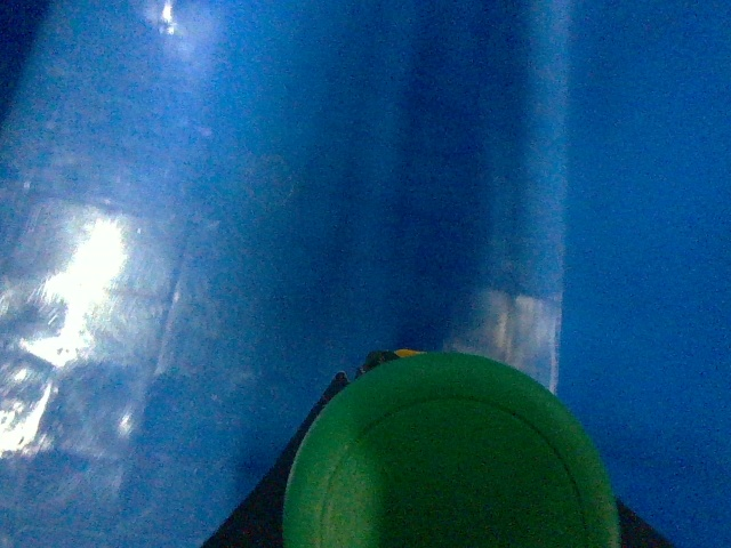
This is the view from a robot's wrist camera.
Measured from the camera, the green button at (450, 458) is 6 cm away.
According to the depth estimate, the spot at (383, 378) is 6 cm from the camera.
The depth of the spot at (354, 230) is 23 cm.
